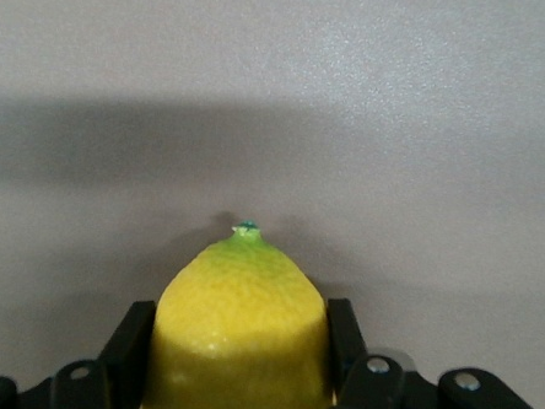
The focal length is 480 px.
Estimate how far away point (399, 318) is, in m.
0.176
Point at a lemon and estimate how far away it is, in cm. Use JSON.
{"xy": [238, 346], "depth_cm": 12.6}
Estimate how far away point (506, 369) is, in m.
0.179
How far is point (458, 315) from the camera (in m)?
0.177
